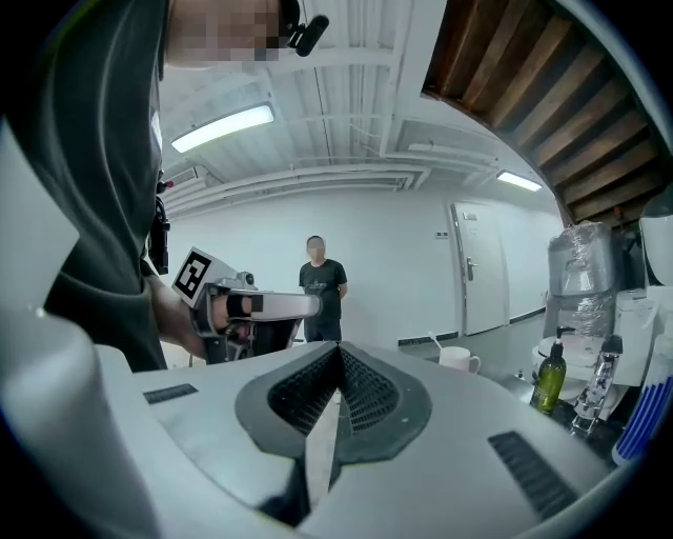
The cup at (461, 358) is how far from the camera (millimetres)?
Somewhere near 303 millimetres.

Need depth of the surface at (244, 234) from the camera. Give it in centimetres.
225.5 centimetres, roughly.

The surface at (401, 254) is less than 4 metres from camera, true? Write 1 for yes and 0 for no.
1

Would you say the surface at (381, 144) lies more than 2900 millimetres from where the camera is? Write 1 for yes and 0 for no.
0

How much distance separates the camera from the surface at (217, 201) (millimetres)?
Depth: 2332 millimetres.

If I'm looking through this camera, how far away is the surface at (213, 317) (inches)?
The depth is 5.5 inches.

